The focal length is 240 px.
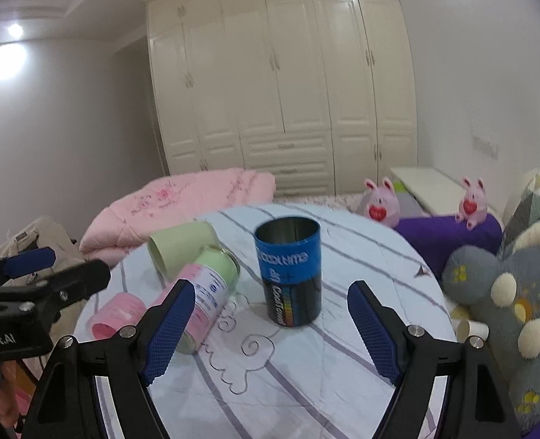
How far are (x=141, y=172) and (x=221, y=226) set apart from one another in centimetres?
318.5

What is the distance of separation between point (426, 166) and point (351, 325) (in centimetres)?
191.5

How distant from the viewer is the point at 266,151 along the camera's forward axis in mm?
2007

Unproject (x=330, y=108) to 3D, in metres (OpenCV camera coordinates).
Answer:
(0.500, -0.915, 1.761)

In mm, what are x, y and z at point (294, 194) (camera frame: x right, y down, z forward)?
(221, -227, 2127)

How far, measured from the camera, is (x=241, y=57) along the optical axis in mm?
1668

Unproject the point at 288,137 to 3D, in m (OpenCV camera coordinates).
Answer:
(0.159, -0.695, 1.926)

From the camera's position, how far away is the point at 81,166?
6.780ft

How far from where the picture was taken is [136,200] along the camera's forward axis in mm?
1175

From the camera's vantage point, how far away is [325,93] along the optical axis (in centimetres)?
171.5

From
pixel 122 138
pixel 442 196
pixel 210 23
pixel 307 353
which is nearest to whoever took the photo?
pixel 307 353

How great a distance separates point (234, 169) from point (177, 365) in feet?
5.088

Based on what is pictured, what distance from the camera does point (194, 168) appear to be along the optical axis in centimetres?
217.2

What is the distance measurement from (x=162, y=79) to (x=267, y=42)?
41.41 inches

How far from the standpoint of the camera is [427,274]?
0.275m

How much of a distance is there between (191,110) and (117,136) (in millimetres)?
1466

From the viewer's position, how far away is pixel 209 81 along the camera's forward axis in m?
1.797

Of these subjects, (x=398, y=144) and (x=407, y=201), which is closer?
(x=407, y=201)

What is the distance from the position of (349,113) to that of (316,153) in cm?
45.6

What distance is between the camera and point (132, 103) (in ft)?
8.974

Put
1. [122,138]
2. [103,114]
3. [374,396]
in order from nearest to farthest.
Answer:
[374,396], [103,114], [122,138]

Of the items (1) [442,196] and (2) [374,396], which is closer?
(2) [374,396]

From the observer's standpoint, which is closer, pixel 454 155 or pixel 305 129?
pixel 454 155
